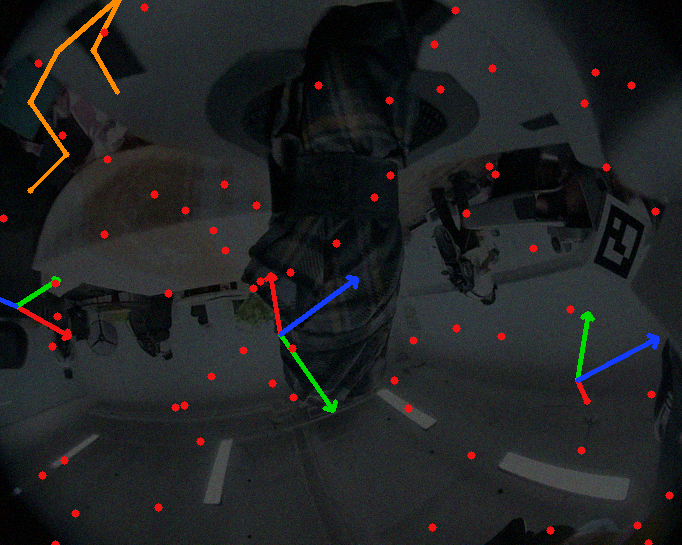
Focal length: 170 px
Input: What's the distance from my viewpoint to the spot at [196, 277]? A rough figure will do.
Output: 0.7 m
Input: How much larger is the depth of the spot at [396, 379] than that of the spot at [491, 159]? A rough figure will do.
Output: 1.5 m
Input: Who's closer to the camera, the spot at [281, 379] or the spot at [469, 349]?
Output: the spot at [469, 349]
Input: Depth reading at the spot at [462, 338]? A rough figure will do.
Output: 2.4 m
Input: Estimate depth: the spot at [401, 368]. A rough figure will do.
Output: 3.3 m
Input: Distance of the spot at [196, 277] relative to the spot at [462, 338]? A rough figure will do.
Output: 3.3 m
